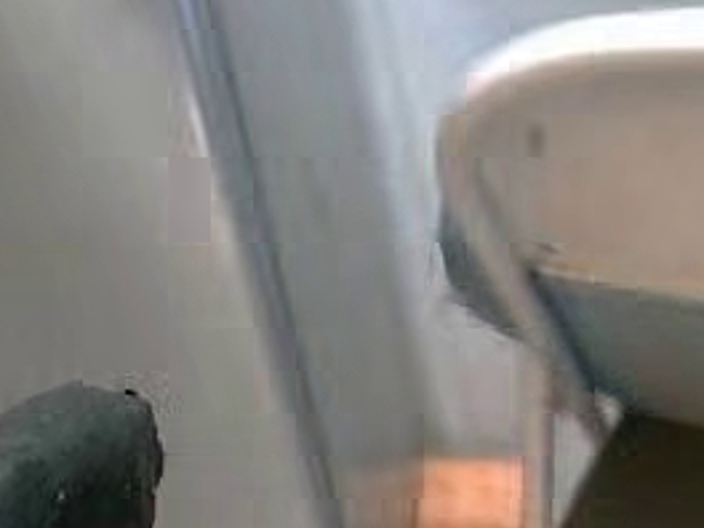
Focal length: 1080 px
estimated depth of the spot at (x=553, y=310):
57.8 cm
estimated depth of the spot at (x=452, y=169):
50.6 cm
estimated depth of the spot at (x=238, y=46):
55.2 cm
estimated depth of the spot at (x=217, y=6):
52.4 cm
